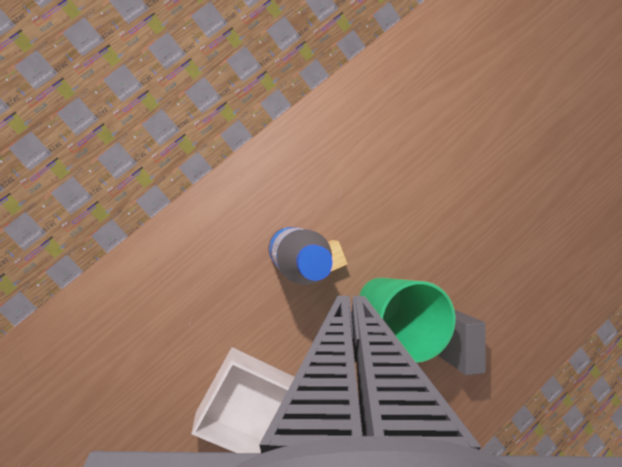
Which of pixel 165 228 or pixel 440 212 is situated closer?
pixel 165 228

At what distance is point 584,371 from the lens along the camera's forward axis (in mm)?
1645

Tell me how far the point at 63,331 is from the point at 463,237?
51.7 centimetres

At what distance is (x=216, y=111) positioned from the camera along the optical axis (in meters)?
1.30

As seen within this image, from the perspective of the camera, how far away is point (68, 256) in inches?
48.35

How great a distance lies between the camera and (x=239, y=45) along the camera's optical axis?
1305 millimetres

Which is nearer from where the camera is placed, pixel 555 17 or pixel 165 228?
pixel 165 228

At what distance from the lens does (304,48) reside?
1349mm

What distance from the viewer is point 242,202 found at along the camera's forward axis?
468 mm

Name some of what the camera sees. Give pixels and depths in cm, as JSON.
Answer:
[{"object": "tray", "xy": [241, 403], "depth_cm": 47.6}, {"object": "bottle", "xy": [307, 259], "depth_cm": 32.4}, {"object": "cup", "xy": [413, 313], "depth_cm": 47.9}, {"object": "box", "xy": [466, 345], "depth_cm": 46.3}]

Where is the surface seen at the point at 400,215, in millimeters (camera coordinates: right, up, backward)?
(121, 24, -510)

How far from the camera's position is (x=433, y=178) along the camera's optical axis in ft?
1.70

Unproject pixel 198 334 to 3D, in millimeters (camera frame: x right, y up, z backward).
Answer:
(-138, -123, -465)

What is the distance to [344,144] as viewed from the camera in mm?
491

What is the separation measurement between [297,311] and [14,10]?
1.38 m

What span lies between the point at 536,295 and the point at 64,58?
143.9cm

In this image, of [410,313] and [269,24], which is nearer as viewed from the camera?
[410,313]

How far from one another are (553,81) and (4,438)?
839 mm
